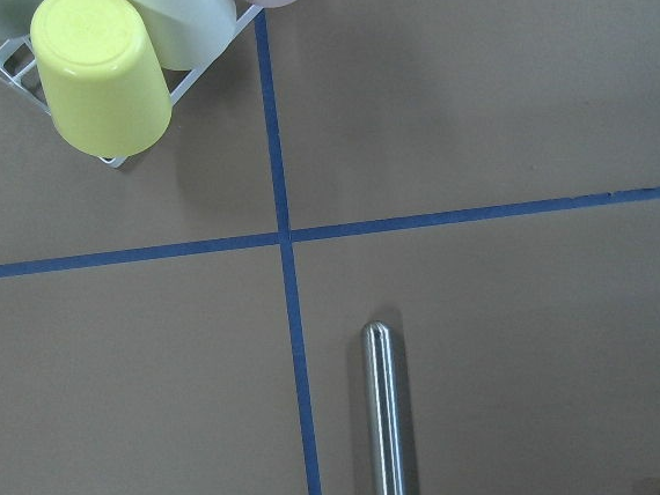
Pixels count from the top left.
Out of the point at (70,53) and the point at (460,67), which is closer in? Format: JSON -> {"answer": "point at (70,53)"}
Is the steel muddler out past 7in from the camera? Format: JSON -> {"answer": true}
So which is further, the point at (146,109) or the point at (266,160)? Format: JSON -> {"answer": "point at (266,160)"}
